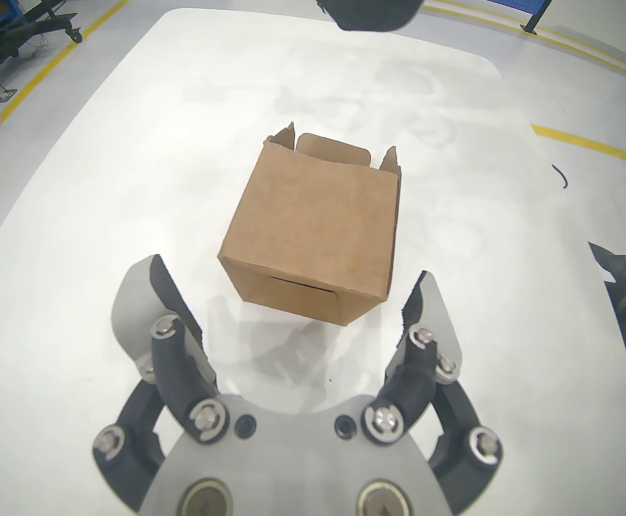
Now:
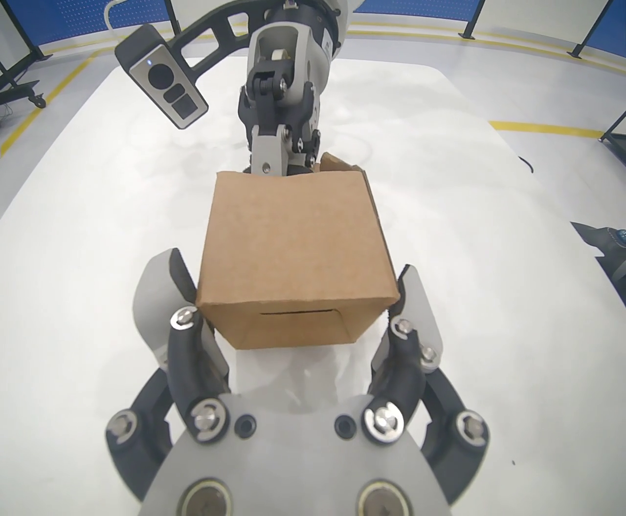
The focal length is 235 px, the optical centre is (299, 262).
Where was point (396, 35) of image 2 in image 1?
[455, 15]
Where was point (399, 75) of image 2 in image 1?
[451, 61]
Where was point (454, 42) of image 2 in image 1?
[514, 34]
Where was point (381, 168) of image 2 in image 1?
[415, 152]
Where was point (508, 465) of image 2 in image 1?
hidden
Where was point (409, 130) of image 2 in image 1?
[449, 119]
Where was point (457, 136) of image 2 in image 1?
[495, 133]
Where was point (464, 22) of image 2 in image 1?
[529, 14]
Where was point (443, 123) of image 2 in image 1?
[485, 118]
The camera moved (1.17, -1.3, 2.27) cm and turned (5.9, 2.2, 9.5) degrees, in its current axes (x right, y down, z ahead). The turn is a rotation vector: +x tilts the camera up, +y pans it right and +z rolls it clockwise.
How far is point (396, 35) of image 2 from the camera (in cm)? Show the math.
Same point in image 1: (455, 15)
Lens distortion: too large to triangulate
Estimated depth: about 217.8 cm
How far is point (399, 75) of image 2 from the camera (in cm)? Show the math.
Same point in image 1: (451, 61)
Lens distortion: too large to triangulate
Estimated depth: about 39.0 cm
